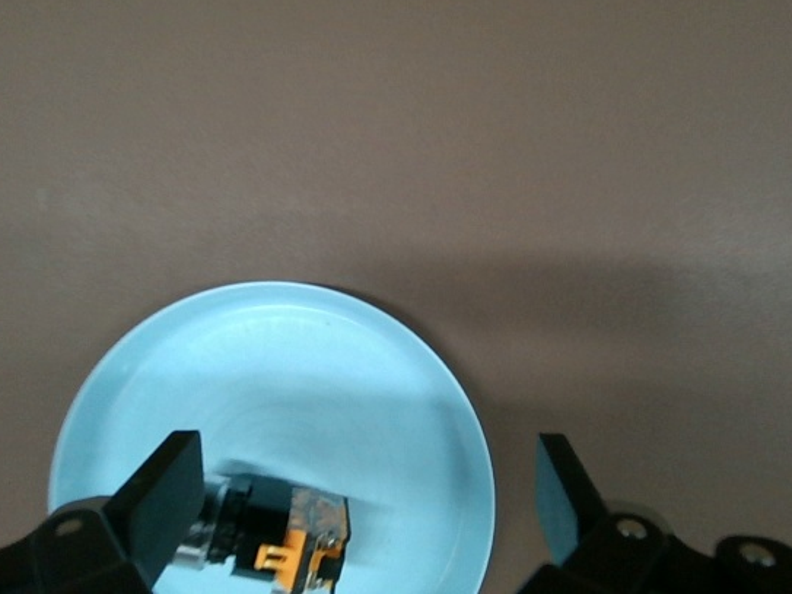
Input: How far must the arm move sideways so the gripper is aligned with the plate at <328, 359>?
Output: Left 23 mm
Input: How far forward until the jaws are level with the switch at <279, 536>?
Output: 49 mm
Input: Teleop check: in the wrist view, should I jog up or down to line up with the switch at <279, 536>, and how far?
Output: Down 53 mm
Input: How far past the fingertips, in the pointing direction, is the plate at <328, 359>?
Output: 85 mm
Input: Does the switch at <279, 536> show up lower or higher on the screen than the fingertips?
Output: Lower
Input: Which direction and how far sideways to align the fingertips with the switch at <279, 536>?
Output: Left 38 mm
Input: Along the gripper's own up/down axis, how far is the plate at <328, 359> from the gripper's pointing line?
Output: Up 7 mm
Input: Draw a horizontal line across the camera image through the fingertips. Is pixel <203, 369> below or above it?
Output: Above
